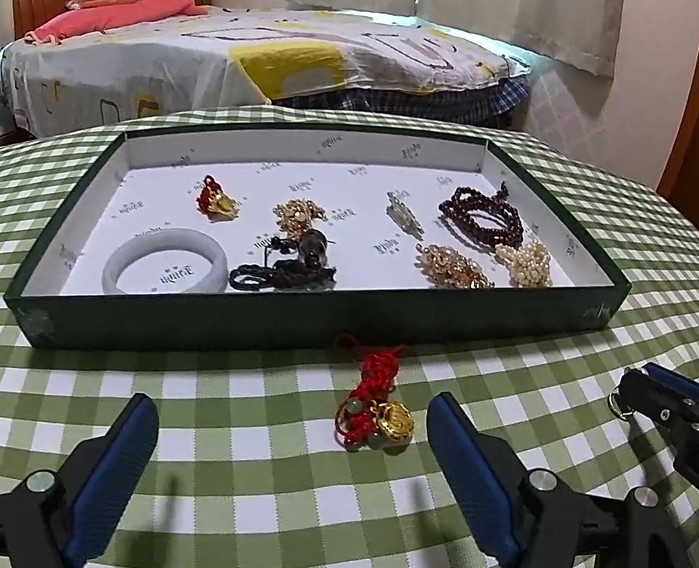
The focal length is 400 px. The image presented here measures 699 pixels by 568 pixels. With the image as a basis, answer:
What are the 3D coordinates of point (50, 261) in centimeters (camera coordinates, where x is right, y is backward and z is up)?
(-15.7, -17.0, 1.3)

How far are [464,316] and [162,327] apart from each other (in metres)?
0.133

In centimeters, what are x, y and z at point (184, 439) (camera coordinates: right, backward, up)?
(-6.2, -13.5, -6.0)

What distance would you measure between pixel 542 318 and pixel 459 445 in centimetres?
13.0

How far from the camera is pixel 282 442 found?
14.1 cm

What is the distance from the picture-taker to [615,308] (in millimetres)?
205

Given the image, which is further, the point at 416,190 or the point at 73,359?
the point at 416,190

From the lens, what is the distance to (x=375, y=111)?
2.434 feet

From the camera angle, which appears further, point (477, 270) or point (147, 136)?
point (147, 136)

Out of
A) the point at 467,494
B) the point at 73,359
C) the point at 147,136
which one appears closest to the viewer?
the point at 467,494

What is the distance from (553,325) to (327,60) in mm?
549

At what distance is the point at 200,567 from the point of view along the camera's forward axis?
0.325ft

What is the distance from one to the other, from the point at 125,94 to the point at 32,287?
65.1cm

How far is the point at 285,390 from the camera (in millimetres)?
160

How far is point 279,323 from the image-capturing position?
0.532 ft

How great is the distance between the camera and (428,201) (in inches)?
11.89

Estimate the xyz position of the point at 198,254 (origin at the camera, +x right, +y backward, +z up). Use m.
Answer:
(-0.086, -0.217, 0.017)

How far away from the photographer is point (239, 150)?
312mm

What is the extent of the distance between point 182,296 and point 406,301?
0.089 metres

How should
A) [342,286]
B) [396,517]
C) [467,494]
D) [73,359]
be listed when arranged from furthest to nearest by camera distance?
[342,286] → [73,359] → [396,517] → [467,494]

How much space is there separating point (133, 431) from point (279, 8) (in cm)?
252.7

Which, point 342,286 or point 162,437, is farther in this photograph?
point 342,286

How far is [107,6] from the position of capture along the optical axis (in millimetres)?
1385
